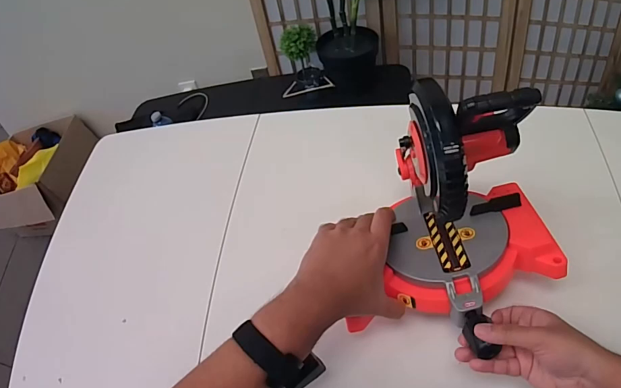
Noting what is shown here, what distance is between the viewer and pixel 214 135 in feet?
2.478

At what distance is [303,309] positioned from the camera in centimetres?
36.1

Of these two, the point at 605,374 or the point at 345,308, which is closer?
the point at 605,374

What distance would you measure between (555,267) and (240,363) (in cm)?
34.3

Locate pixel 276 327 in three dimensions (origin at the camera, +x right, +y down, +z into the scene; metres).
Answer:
(-0.032, 0.115, 0.348)

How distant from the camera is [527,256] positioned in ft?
1.348

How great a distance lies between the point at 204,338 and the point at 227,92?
1.007 meters

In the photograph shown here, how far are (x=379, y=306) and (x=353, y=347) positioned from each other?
9.2cm

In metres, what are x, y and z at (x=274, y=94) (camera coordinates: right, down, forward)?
(-0.115, -0.301, 1.235)

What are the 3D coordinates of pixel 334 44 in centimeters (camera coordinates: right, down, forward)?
(5.8, -43.5, 115.3)

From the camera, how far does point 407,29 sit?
1.201m

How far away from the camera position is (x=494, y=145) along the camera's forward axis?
0.367 meters

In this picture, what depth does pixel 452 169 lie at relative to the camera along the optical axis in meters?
0.331

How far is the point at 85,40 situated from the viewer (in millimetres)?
1532

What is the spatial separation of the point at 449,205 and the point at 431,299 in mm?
116

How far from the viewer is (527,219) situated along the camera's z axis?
434 mm

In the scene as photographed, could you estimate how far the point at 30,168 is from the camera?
1523mm

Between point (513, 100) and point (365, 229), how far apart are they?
0.197 metres

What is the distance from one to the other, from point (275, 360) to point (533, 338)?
0.748 ft
